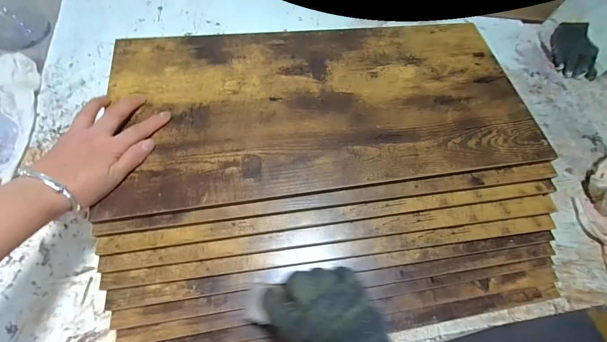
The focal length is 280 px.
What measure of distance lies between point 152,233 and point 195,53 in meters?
0.26

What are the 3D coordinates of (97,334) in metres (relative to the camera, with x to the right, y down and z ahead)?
(-0.262, 0.207, 0.352)

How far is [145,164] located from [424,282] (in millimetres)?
389

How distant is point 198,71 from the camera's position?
39.1 cm

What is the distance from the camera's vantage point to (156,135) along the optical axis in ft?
1.11

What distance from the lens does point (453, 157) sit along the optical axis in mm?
368

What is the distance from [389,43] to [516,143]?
0.24 m

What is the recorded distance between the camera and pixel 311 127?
14.48 inches

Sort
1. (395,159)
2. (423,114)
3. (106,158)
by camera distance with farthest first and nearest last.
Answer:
1. (423,114)
2. (395,159)
3. (106,158)

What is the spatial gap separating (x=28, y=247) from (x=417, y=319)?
54.8 centimetres

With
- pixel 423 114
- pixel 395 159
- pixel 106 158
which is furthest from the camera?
pixel 423 114

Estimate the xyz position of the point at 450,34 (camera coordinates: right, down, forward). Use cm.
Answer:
(25.2, -23.5, 47.7)

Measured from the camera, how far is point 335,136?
36.5 centimetres

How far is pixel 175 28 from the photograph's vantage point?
0.59m

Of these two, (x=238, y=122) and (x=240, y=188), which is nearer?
(x=240, y=188)

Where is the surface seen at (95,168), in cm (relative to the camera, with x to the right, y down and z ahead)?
(-21.7, -0.3, 28.9)

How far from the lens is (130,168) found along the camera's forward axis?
312mm

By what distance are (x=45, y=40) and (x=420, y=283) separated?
809 mm

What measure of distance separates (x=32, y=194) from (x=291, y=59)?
33.7 cm

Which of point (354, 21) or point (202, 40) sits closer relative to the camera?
point (202, 40)

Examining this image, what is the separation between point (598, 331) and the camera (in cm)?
112.3

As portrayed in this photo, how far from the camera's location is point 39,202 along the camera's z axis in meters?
0.24

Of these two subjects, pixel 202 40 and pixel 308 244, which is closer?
pixel 308 244
